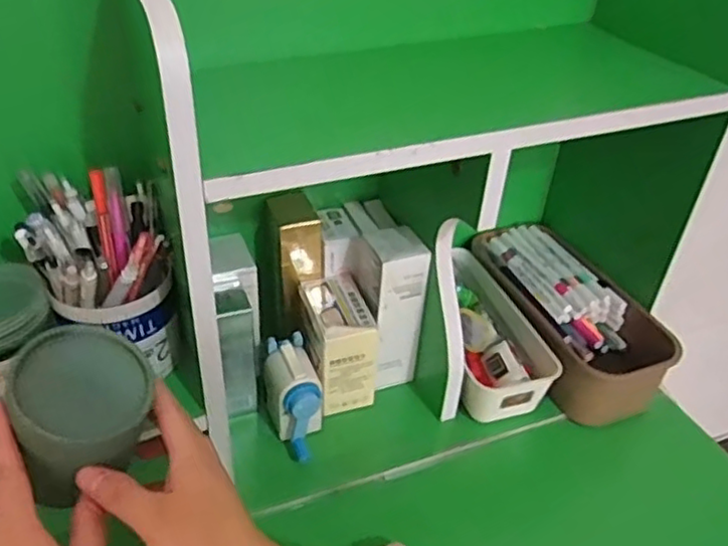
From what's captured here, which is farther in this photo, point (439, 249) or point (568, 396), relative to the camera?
point (568, 396)

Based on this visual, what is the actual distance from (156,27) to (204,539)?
28.1 centimetres

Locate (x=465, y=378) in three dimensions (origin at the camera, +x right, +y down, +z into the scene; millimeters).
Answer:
(93, 98, 626)

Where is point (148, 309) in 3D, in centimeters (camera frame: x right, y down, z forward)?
(-16.5, 2.8, 50.1)

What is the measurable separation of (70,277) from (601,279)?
52.2 cm

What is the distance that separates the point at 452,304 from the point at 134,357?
28.7 centimetres

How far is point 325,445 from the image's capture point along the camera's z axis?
66.4cm

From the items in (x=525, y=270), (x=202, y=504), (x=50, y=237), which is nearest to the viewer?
(x=202, y=504)

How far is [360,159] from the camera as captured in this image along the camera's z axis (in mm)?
435

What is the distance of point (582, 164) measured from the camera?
2.404 feet

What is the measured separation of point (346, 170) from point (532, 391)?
1.026 feet

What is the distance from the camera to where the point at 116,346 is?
1.384ft

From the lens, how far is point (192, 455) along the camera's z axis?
395 mm

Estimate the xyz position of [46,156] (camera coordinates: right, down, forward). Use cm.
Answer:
(-26.5, -9.7, 54.3)

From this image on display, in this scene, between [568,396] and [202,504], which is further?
[568,396]

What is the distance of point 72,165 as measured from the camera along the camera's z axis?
21.44 inches

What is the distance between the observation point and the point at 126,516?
0.374 metres

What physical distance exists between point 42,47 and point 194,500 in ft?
1.171

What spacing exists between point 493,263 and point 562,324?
3.90 inches

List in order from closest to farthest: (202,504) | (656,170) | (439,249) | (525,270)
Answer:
(202,504), (439,249), (656,170), (525,270)

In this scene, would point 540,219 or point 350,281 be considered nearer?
point 350,281

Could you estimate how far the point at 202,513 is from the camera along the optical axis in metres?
0.372

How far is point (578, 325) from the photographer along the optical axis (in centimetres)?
69.2
